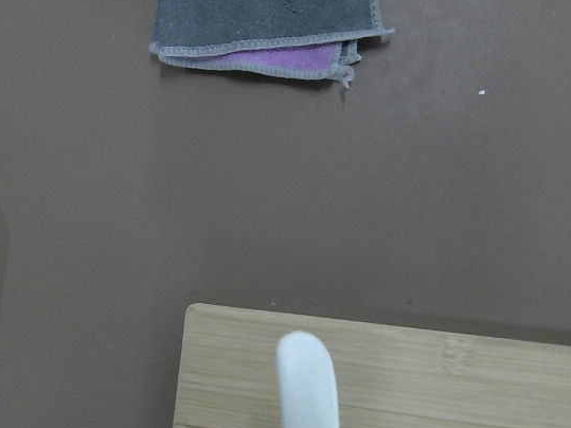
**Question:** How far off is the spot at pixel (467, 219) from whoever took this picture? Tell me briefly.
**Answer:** 27.4 cm.

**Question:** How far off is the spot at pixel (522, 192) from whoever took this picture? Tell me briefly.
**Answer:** 27.2 cm.

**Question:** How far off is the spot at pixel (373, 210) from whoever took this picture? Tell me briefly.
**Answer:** 28.0 cm.

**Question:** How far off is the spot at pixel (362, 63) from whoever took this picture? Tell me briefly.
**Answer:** 28.7 cm.

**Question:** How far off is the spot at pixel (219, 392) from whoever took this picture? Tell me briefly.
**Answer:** 26.3 cm.

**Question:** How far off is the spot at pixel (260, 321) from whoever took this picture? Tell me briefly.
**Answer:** 26.5 cm.

